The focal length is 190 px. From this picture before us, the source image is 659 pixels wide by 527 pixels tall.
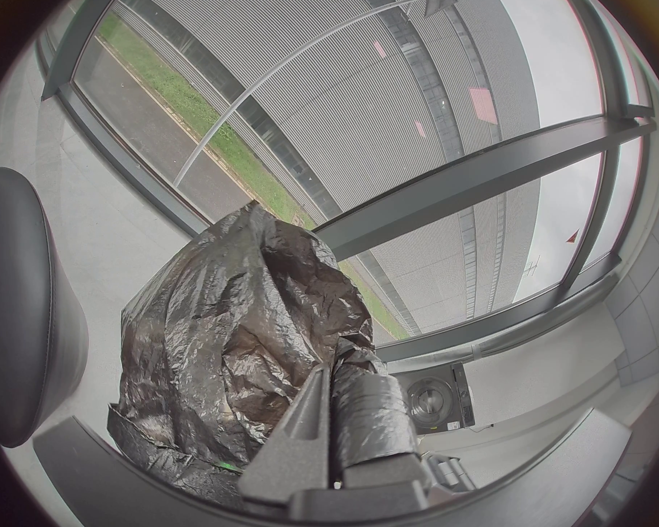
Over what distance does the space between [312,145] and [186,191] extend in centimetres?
55.0

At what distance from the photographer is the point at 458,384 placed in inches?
44.85

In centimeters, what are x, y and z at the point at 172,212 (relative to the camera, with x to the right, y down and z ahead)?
(-62.8, -20.8, 59.7)

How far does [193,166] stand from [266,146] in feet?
0.990

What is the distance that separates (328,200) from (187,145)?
558 mm

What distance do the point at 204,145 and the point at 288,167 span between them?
312 mm

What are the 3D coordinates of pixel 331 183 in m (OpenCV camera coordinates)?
(0.006, -0.282, 0.626)

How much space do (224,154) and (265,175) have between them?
0.562 ft

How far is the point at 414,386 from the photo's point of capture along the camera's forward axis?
129.3 cm

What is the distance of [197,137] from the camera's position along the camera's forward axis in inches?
18.91

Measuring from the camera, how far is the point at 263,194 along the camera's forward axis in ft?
2.183

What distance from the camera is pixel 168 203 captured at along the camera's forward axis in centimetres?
58.5

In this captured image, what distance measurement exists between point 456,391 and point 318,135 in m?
1.868

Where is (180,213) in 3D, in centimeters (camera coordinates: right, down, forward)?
(-61.0, -21.0, 62.8)

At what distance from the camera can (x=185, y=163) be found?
0.536 m

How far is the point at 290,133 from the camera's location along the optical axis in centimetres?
53.3

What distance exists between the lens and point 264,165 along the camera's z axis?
23.31 inches

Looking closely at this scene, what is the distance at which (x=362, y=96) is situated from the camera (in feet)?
1.687
